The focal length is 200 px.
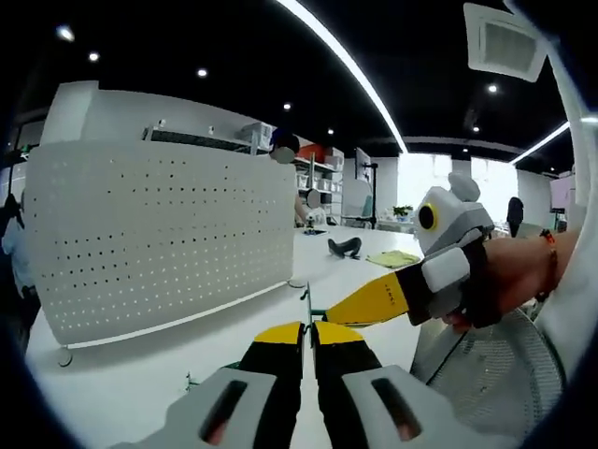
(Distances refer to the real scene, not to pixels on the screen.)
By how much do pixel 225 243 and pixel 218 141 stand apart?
241.7 centimetres

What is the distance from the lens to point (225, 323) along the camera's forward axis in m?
0.373

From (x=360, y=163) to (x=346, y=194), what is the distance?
314.4cm

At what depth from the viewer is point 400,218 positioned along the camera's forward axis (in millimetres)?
3451

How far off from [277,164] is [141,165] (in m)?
0.358

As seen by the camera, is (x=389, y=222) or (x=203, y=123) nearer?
(x=203, y=123)

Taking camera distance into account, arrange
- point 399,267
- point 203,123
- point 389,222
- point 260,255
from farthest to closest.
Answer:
point 389,222 → point 203,123 → point 399,267 → point 260,255

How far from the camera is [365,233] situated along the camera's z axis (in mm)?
1720

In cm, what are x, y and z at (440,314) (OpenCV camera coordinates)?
(9.4, 5.8, 10.2)

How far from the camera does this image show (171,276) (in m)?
0.324

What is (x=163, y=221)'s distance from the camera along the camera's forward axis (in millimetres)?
303

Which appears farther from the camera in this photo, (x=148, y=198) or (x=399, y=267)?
(x=399, y=267)

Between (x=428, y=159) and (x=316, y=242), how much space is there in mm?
5256

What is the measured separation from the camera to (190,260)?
1.175 feet

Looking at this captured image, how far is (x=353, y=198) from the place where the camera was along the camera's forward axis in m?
4.979

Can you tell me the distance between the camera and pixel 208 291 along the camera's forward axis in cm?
39.9

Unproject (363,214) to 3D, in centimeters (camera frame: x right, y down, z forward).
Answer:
(67.9, -16.6, 216.7)
